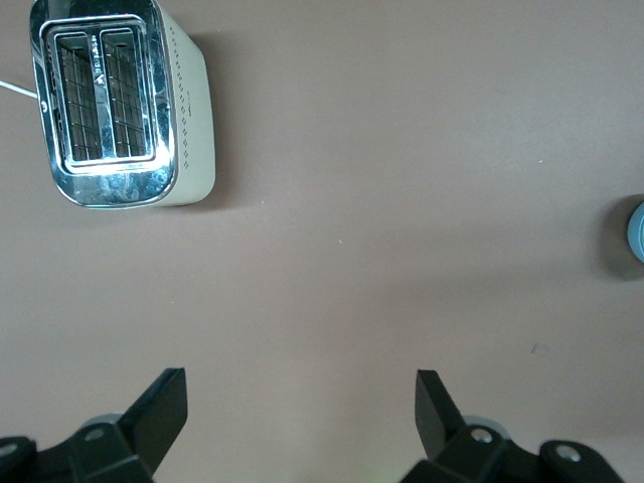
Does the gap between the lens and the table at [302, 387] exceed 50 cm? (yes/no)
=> yes
